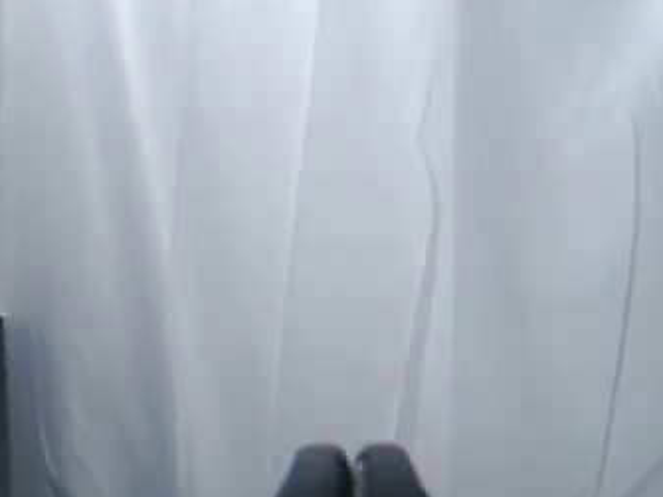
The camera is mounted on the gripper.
Please tell me the depth of the white curtain at (545, 119) as seen from the camera. -> 776 mm
In this photo, does the spot at (464, 341) lie less than 1100 mm from the point the shot was taken from? (Y/N) -> Y
How far does the camera sit from the spot at (582, 301)? -> 777 mm
How far is the spot at (610, 361) from me, looking through this camera? -> 776 mm
distance camera the spot at (487, 4) -> 778 mm
